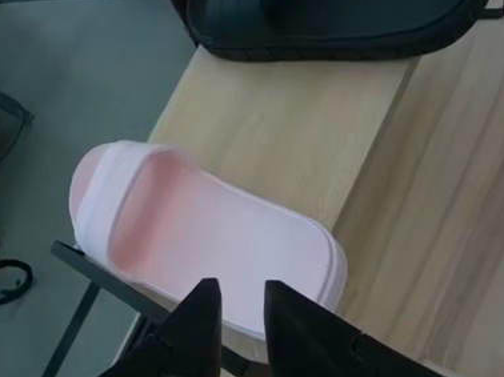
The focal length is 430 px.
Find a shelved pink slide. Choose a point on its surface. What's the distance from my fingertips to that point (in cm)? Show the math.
Where the fingertips would meet: at (243, 303), depth ≈ 11.0 cm
Shelved pink slide: at (200, 244), depth ≈ 28.4 cm
Ahead = object depth - fingertip depth = 28.4 - 11.0 = 17.4 cm
Right of the fingertips ≈ -1.2 cm
Down from the fingertips ≈ -0.8 cm
Distance = √(ahead² + right² + down²) = √(17.4² + (-1.2)² + (-0.8)²) = 17.5 cm
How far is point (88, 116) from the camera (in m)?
2.275
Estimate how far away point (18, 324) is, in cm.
195.1
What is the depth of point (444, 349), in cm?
33.7
